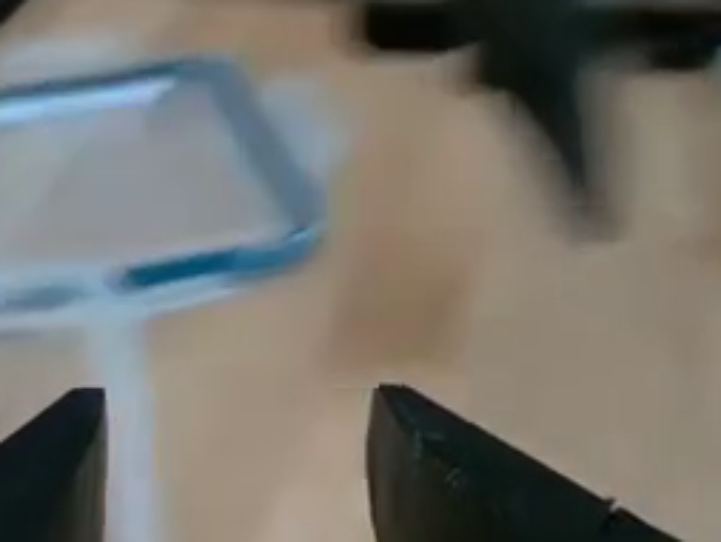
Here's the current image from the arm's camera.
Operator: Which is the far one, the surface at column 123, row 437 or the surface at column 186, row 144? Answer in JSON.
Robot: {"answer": "surface at column 186, row 144"}
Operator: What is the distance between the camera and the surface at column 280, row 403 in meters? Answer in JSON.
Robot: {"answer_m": 0.327}
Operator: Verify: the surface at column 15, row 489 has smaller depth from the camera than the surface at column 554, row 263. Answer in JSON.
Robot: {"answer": true}
